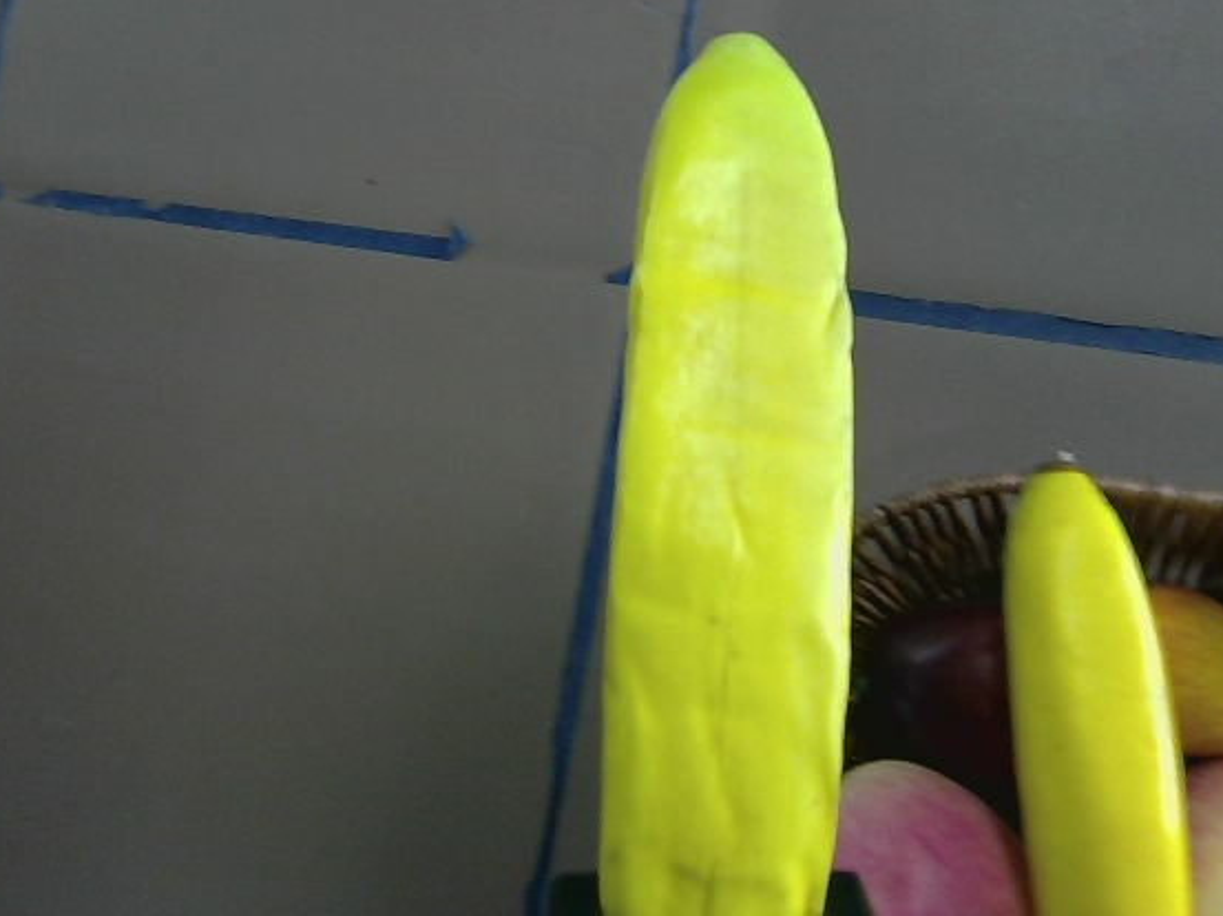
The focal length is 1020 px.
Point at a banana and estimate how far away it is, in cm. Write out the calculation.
Location: (733, 505)
Endpoints: (617, 472), (849, 480)
Size in pixels = sqrt((849 - 617)^2 + (480 - 472)^2) = 232 px
True size: about 2.9 cm
Depth = focal length * true size / size in pixels = 1020 * 2.9 / 232 = 12.8 cm
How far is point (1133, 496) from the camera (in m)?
0.335
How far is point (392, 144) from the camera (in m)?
0.496
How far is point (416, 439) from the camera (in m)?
0.474
